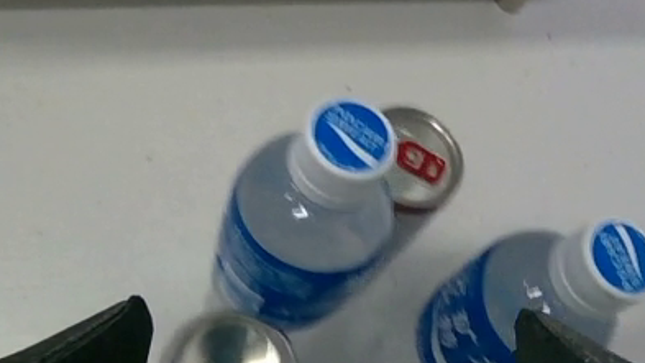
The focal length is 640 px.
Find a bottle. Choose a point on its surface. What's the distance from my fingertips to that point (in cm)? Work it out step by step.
Where the fingertips would meet: at (329, 320), depth ≈ 14.9 cm
Bottle: at (309, 222), depth ≈ 21.8 cm
Ahead = object depth - fingertip depth = 21.8 - 14.9 = 6.9 cm
Right of the fingertips ≈ -1.0 cm
Down from the fingertips ≈ -2.5 cm
Distance = sqrt(ahead^2 + right^2 + down^2) = sqrt(6.9^2 + (-1.0)^2 + (-2.5)^2) = 7.4 cm
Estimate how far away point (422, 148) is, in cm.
29.1
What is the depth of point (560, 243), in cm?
22.1
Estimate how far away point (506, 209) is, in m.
0.458
